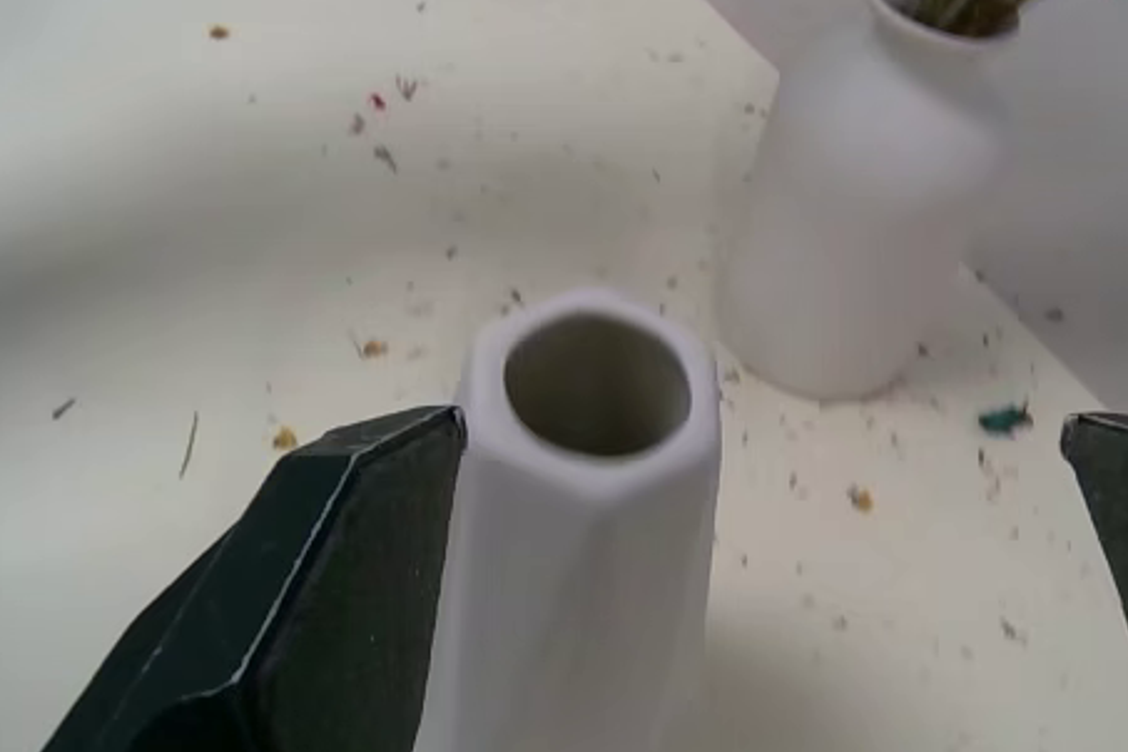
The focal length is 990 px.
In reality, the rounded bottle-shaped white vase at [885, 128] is 6.9 centimeters wide.
